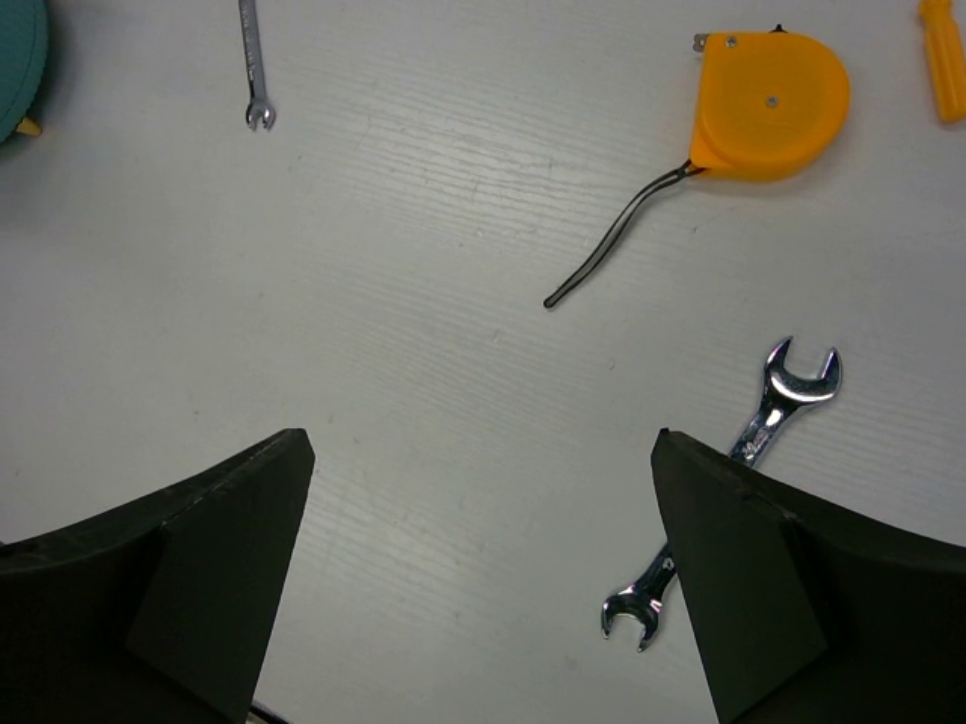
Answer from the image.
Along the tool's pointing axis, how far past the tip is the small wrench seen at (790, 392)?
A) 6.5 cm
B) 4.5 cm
A) 6.5 cm
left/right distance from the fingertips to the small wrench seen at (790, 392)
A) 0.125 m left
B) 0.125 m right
B) 0.125 m right
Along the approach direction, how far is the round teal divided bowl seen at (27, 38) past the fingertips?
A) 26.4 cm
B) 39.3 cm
A) 26.4 cm
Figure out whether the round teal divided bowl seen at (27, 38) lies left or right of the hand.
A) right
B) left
B) left
